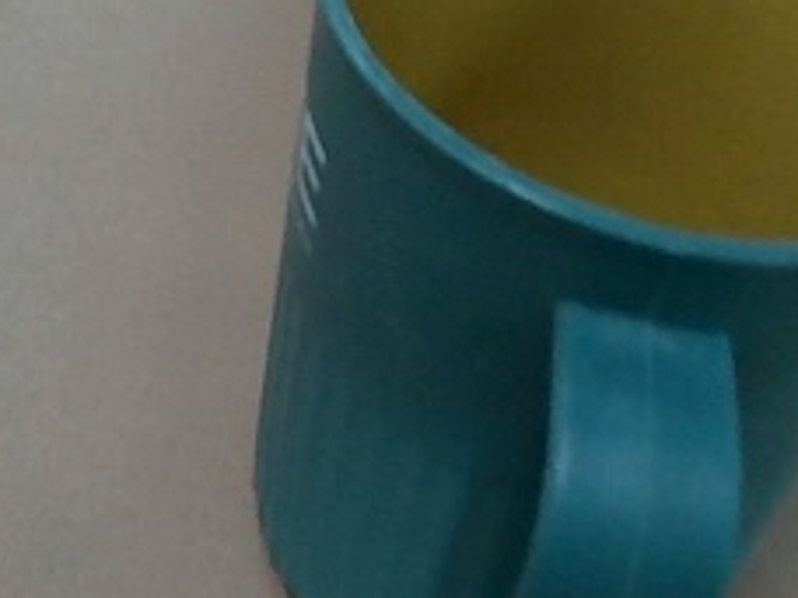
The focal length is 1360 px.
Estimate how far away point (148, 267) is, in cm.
23.6
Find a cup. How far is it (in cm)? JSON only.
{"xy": [565, 292], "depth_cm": 12.9}
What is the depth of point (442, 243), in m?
0.135
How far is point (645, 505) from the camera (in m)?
0.118
